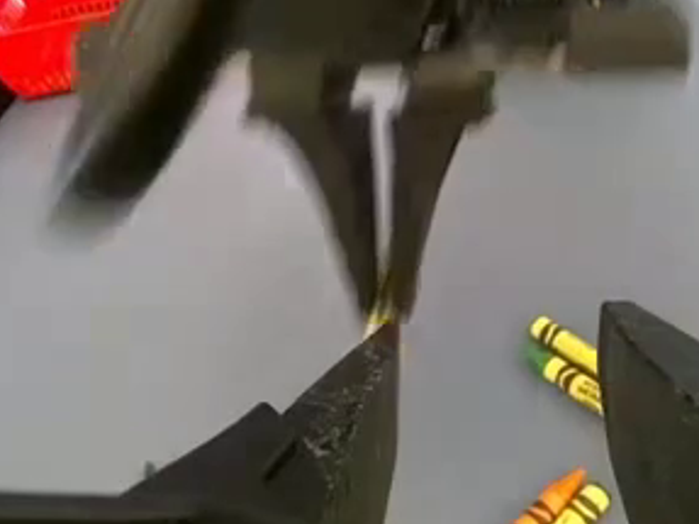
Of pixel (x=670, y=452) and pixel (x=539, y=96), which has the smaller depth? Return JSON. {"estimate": "pixel (x=670, y=452)"}
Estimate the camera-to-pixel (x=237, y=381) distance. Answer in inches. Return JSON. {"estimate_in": 12.6}
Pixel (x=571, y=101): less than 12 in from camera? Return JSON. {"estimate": false}
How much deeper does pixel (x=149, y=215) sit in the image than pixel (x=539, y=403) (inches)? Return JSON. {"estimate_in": 5.5}
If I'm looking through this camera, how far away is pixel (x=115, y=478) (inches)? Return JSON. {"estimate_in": 11.8}
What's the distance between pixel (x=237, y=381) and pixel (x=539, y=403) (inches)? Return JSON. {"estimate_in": 4.7}
